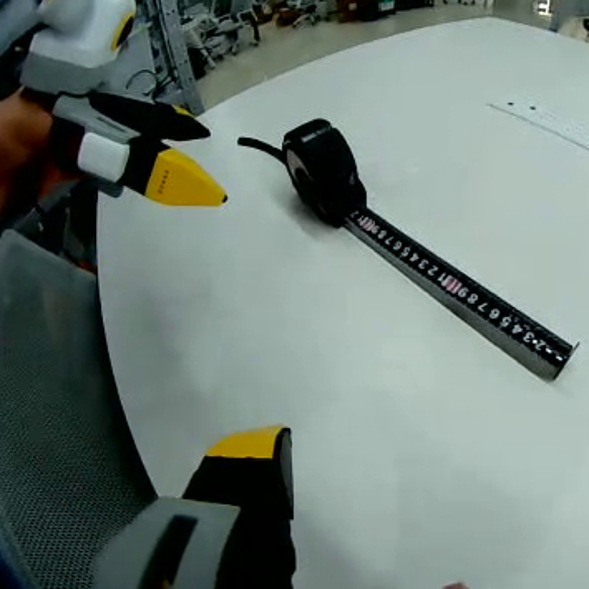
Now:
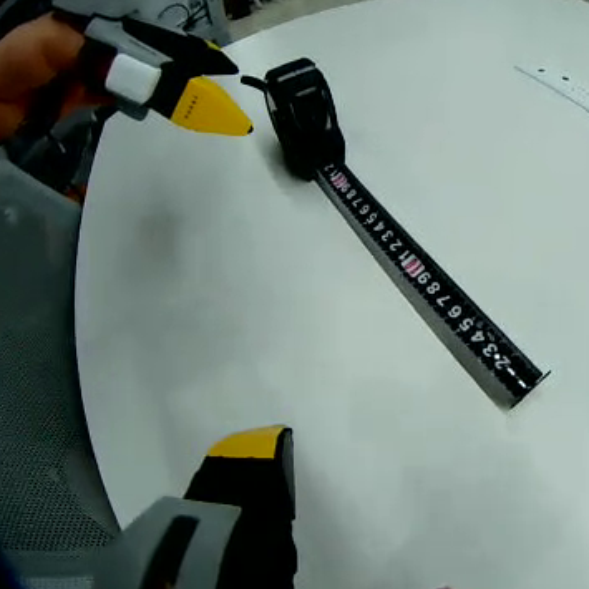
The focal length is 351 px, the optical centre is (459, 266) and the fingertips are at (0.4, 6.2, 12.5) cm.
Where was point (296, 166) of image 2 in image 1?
[325, 217]
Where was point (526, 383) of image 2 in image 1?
[562, 356]
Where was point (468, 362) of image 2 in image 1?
[512, 349]
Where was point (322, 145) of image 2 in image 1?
[344, 195]
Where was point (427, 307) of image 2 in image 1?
[471, 314]
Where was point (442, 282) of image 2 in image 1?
[478, 293]
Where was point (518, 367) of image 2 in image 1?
[553, 346]
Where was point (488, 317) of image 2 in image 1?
[522, 313]
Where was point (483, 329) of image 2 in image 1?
[520, 322]
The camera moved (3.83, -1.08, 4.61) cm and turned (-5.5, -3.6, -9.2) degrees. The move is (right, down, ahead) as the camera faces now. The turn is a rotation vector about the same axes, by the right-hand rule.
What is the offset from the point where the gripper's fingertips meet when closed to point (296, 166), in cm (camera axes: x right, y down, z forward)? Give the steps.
Match in image 1: (325, 217)
Lens distortion: too large to triangulate
Depth by eye ≈ 25.5 cm
Right of the camera ≈ -13.2 cm
Down from the camera ≈ -8.1 cm
From the fingertips = (right, down, depth) - fingertips = (-13.2, -8.1, 25.5) - (0.4, 6.2, 12.5) = (-13.6, -14.3, 13.0) cm
Between the fingers? no
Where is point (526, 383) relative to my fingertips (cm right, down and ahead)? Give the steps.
Match in image 1: (562, 356)
Lens distortion: small
With the camera's turn undone = (562, 356) rotated by (5.5, 3.6, 9.2) degrees = (571, 339)
Disparity in x = 571 - 526 = 45 px
Pixels from centre = 571 - 459 = 112 px
Depth = (focal length · move right - pixels from centre · move ahead) / disparity = (351 · 3.83 - 112 · 4.61) / 45 = (1344.33 - 516.32) / 45 = 828.01 / 45 = 18.4 cm
Right of the camera ≈ 3.7 cm
Down from the camera ≈ 6.4 cm
From the fingertips = (right, down, depth) - fingertips = (3.7, 6.4, 18.4) - (0.4, 6.2, 12.5) = (3.3, 0.2, 5.9) cm
Between the fingers? no
